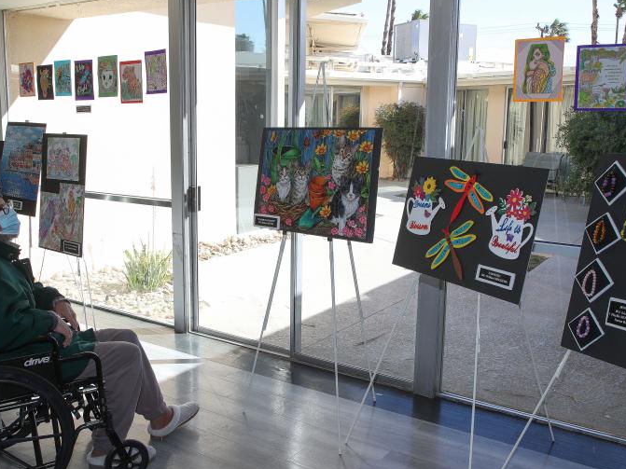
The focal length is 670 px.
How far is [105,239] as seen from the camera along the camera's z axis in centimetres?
555

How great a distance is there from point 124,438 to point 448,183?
1886 mm

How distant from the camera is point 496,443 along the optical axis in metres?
3.42

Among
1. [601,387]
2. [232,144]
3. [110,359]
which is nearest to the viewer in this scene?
[110,359]

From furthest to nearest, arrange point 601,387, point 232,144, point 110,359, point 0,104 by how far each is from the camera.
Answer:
point 0,104 > point 232,144 > point 601,387 > point 110,359

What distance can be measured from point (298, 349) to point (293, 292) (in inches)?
15.5

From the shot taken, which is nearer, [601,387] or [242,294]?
[601,387]

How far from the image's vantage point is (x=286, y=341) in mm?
4668

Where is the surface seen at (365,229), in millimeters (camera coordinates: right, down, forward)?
(259, -23, 3347)

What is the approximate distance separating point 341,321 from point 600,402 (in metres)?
1.63

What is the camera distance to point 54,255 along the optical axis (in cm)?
607

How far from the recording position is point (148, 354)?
455 cm

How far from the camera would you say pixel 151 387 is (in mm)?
3218

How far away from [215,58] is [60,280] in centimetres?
263

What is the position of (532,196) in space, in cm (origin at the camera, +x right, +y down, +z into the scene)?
(88, -15, 272)

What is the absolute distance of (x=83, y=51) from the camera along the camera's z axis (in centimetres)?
540

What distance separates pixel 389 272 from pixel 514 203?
157 centimetres

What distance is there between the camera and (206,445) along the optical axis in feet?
11.0

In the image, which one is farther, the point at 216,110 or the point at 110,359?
the point at 216,110

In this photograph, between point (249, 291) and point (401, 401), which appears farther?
point (249, 291)

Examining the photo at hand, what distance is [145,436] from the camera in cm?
343

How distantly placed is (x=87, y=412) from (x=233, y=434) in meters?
0.85

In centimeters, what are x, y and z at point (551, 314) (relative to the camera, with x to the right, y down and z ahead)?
(130, 44, 369)
